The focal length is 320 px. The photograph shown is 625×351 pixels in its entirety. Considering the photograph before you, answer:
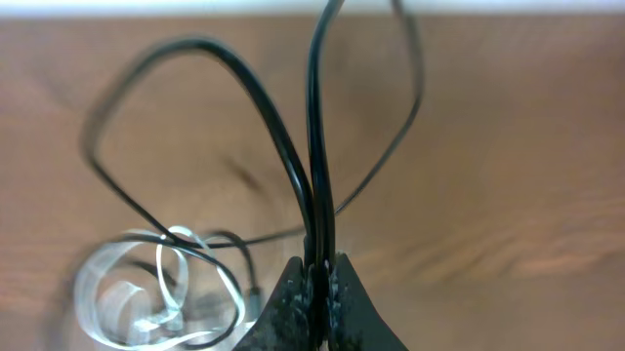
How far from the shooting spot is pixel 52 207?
0.316 meters

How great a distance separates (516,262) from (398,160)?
6.76 inches

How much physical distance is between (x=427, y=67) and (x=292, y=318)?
36.2 centimetres

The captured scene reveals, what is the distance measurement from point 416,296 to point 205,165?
0.262m

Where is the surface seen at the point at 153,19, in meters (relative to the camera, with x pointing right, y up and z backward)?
(-0.170, 0.168, -0.342)

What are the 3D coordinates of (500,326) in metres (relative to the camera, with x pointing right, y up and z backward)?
(0.205, -0.163, -0.337)

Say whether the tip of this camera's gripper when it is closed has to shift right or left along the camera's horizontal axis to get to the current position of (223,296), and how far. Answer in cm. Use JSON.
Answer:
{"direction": "left", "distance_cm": 8.7}

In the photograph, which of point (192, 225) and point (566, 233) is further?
point (566, 233)

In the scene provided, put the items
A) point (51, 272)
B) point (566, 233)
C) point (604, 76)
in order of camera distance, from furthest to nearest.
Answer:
point (604, 76) > point (566, 233) > point (51, 272)

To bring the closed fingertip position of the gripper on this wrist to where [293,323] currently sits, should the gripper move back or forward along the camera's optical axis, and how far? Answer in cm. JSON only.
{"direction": "back", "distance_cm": 3.5}

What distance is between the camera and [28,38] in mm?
331

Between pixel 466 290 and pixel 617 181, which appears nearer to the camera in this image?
pixel 466 290

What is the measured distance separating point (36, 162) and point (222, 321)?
24.8 centimetres

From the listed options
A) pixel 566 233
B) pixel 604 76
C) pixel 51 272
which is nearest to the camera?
pixel 51 272

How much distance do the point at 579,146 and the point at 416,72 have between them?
210 mm

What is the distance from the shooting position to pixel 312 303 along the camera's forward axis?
67 millimetres

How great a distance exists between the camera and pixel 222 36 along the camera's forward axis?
0.347 meters

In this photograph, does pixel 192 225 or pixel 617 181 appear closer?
pixel 192 225

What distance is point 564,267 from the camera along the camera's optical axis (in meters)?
0.349

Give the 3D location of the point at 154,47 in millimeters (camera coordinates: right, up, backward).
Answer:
(-167, 137, -340)

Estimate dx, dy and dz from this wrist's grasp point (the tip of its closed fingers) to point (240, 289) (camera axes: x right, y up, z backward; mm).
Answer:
(-70, -82, -227)

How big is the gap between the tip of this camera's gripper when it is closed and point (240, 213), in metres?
0.245

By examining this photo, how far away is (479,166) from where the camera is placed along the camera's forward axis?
0.354m

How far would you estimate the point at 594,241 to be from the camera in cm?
35.5

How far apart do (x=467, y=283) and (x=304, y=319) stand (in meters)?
0.339

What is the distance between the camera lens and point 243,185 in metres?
0.332

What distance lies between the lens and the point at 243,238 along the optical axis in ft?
1.072
